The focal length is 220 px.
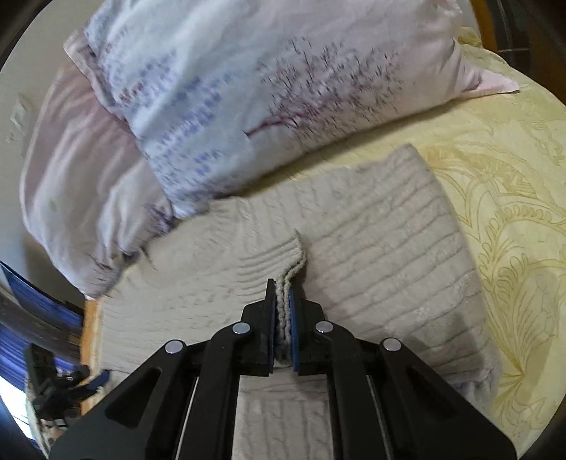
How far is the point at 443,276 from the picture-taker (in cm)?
7.9

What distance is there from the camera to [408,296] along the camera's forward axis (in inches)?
3.42

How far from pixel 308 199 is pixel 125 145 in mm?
251

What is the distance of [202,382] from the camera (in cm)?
5.0

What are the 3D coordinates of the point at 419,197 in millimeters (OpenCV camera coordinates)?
(77, -18, 104)

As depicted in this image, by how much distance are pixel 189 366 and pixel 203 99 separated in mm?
182

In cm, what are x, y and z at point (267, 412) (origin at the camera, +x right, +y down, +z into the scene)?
(-0.9, 11.1, 9.7)

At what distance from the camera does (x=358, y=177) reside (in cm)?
14.3

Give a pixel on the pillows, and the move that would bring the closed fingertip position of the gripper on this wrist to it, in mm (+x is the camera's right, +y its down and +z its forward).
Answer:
[247,105], offset (-29, -134, 21)

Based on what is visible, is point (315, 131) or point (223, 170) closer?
point (315, 131)

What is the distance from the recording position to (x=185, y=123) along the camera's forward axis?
0.545ft

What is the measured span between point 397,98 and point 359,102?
0.04 metres

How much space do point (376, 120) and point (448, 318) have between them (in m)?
0.16

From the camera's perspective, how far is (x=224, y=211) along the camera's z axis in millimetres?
213

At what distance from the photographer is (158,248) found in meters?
0.28

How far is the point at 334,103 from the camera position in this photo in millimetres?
144

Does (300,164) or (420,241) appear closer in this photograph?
(420,241)

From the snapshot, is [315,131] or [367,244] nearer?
[367,244]
